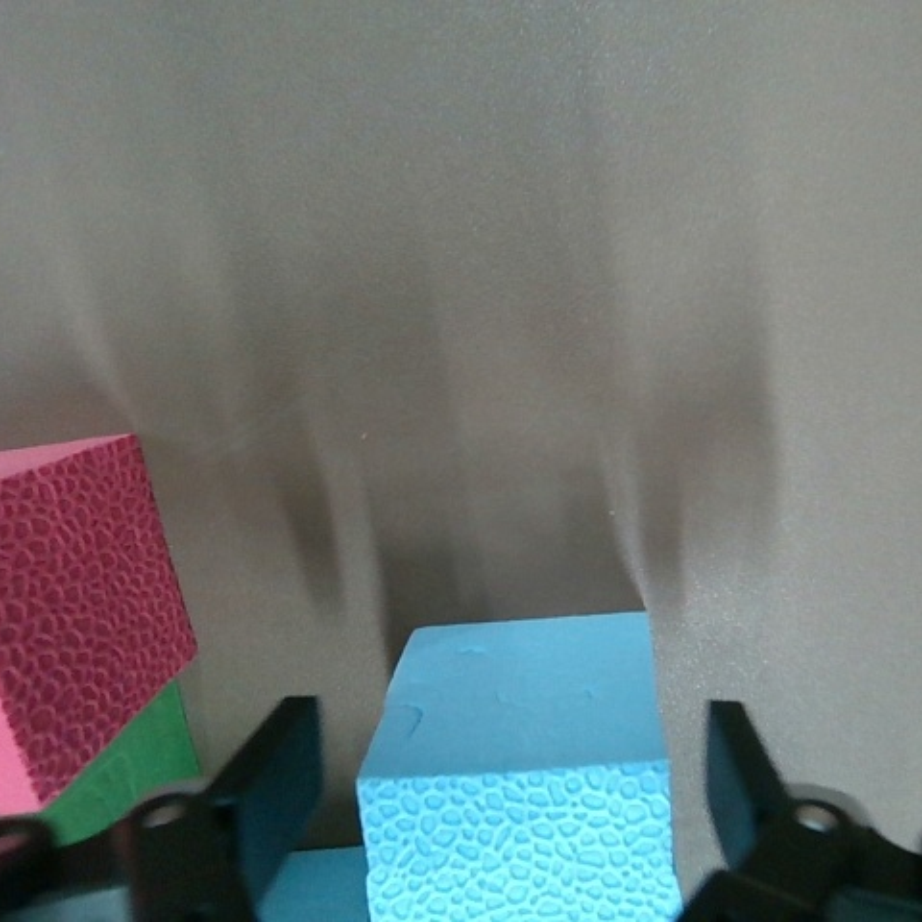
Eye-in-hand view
Prompt: Up or down from the gripper's aim in the wrist cam: how far to the red block at [54, 615]? A rough figure will do.
Response: 3 centimetres up

Prompt: Please report the distance between the fingertips and the blue block at [525, 771]. A rough figure will do.
Response: 4 centimetres

Prompt: Does aligning the hand with the red block at [54, 615] involve moving right?
Response: No

